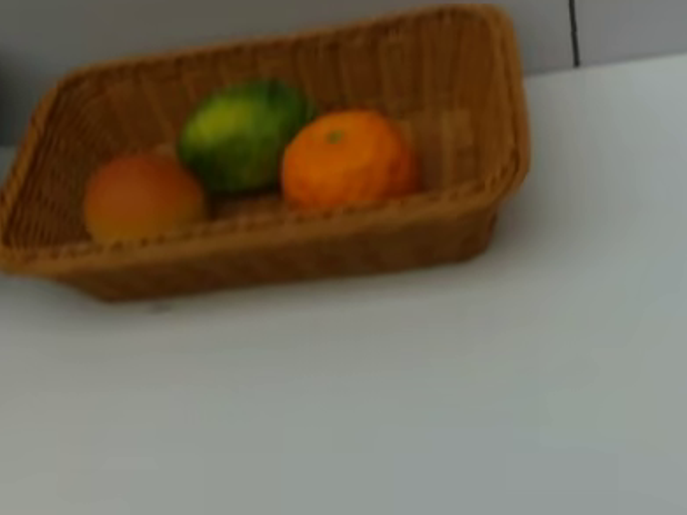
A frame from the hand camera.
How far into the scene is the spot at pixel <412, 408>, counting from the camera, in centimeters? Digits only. 50.7
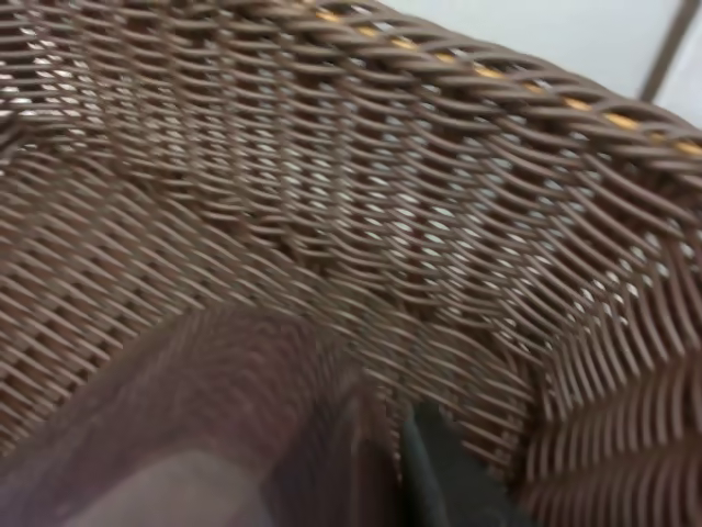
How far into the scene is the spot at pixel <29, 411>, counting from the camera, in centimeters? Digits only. 23.8
